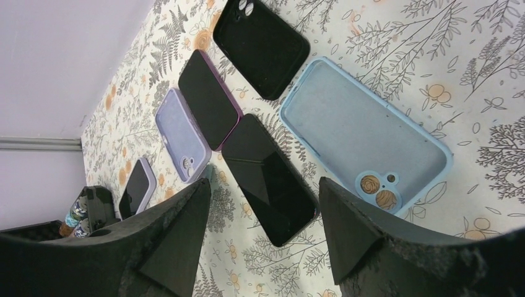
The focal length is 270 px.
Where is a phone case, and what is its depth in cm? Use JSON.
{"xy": [265, 49], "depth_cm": 30.4}
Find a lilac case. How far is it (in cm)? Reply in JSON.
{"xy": [182, 139], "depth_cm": 41.4}
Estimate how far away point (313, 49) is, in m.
0.269
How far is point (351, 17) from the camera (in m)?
0.242
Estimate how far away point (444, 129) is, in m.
0.193
